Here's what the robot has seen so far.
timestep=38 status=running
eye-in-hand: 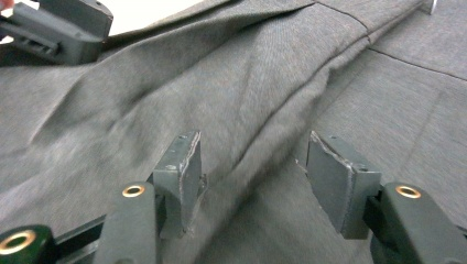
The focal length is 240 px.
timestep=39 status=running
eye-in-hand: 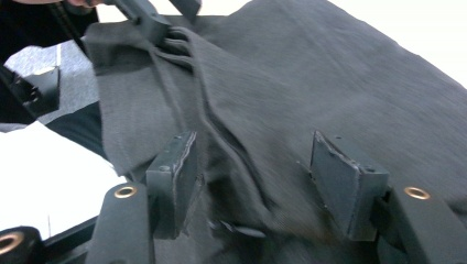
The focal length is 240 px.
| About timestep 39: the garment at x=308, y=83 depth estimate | 18 centimeters. |
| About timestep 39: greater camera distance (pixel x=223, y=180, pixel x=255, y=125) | Pixel x=255, y=125. |
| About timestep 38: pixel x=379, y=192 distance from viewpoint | 7 centimeters. |
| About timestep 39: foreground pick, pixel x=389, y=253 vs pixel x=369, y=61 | Pixel x=389, y=253. |
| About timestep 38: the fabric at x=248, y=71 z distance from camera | 17 centimeters. |
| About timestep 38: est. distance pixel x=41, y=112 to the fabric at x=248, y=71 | 15 centimeters. |
